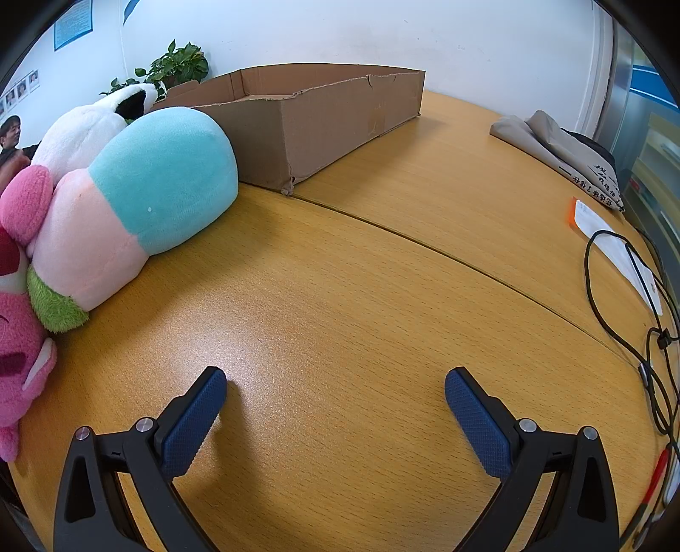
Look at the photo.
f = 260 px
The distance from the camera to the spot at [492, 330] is 131 mm.
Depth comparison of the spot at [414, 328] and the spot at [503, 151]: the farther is the spot at [503, 151].
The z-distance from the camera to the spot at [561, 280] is 153 mm.
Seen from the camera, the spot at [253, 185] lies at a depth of 220 mm.
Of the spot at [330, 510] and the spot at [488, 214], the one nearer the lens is the spot at [330, 510].
